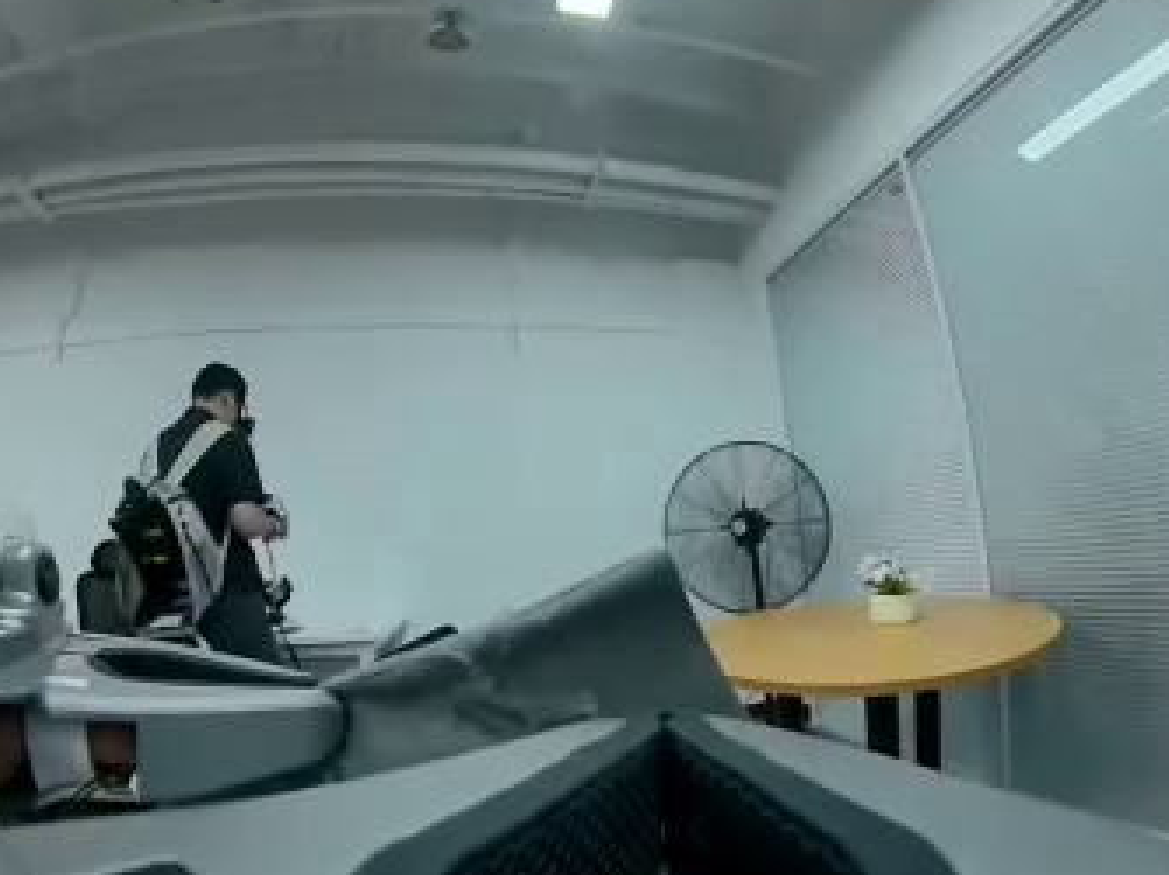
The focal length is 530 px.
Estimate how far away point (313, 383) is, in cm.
232.6
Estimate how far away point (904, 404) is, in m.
1.935
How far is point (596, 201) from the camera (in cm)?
250.4
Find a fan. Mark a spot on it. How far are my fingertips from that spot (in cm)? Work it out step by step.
Where the fingertips would meet: pixel (631, 704), depth ≈ 10.7 cm
Fan: pixel (743, 523), depth ≈ 243.4 cm
Forward = object depth - fingertip depth = 243.4 - 10.7 = 232.7 cm
Right of the fingertips ≈ 38.0 cm
Down from the fingertips ≈ 26.2 cm
Total distance = √(forward² + right² + down²) = √(232.7² + 38.0² + 26.2²) = 237.2 cm
